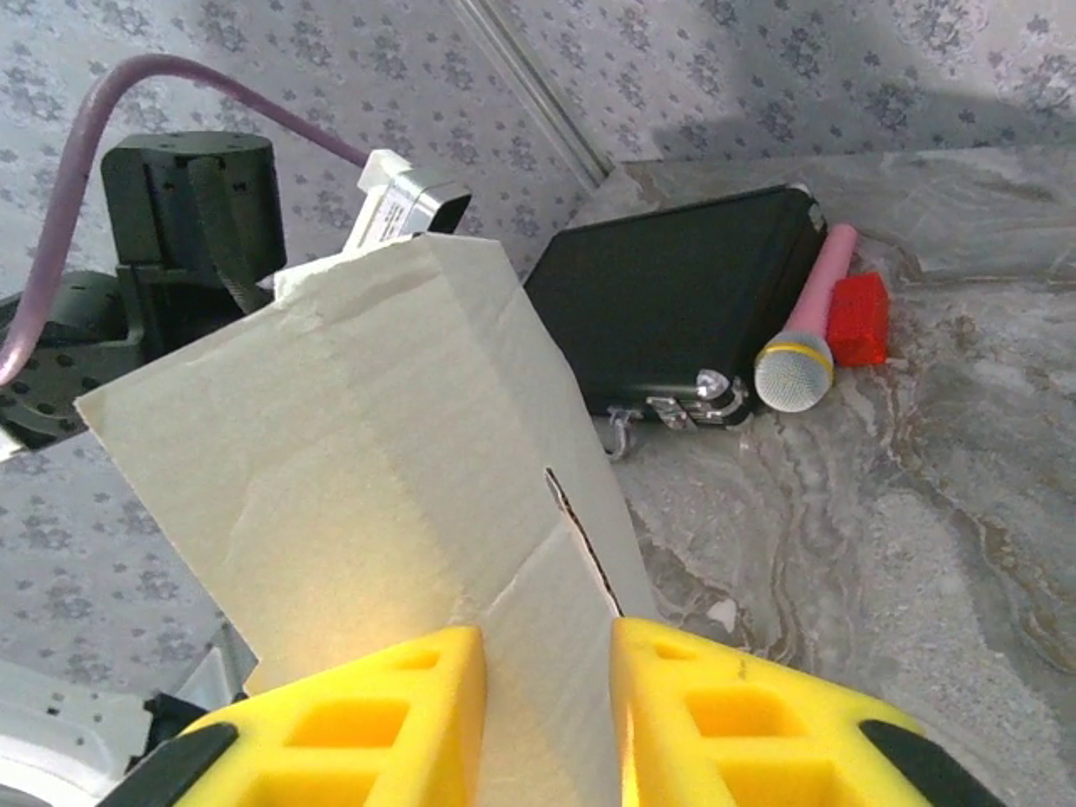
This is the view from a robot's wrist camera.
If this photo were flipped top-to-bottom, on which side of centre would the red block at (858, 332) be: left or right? Right.
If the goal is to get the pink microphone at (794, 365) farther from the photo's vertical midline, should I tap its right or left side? Left.
